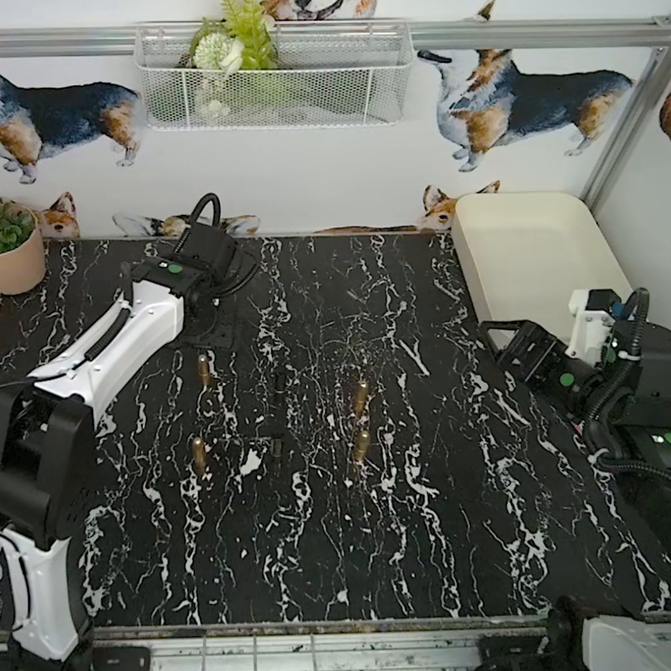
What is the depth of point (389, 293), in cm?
115.6
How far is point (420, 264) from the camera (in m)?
1.200
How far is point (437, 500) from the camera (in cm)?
90.1
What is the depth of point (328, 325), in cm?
110.0
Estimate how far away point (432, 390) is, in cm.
101.4
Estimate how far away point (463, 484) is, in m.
0.921
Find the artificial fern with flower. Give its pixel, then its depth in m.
(242, 40), 0.831 m
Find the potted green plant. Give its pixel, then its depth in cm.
(1, 237), 105.0 cm
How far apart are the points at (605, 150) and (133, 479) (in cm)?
100.1
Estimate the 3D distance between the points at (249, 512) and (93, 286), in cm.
52.4
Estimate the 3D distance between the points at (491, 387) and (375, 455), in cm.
23.7
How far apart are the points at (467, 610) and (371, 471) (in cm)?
21.6
